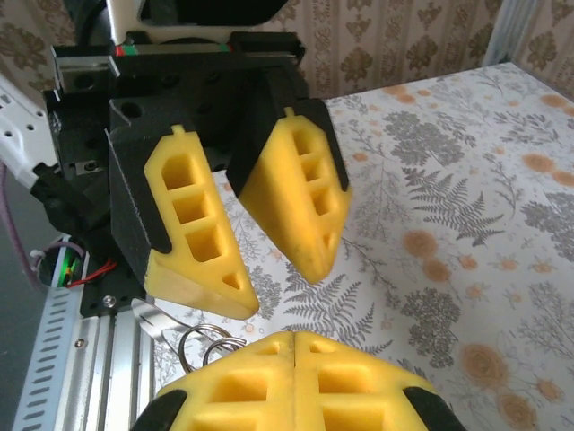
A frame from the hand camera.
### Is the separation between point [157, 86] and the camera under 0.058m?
Nope

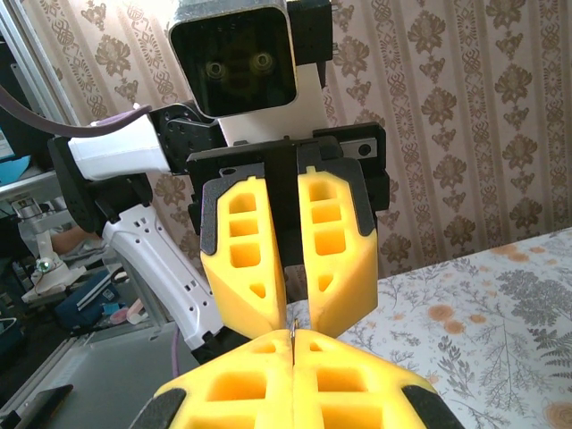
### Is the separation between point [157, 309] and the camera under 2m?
Yep

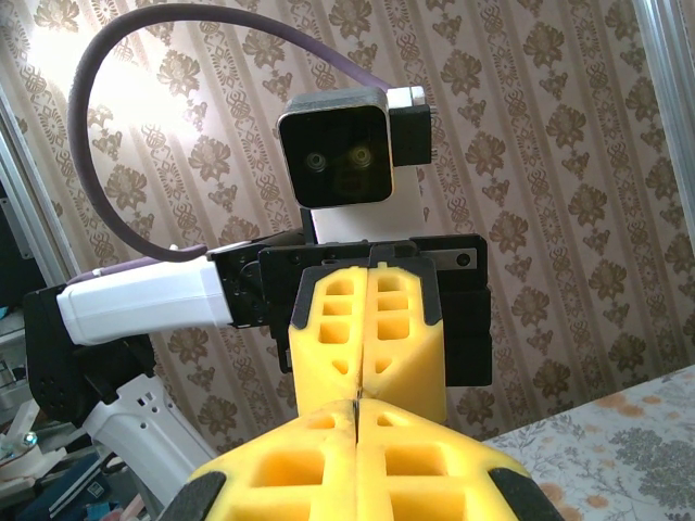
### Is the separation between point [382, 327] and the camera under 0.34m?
Yep

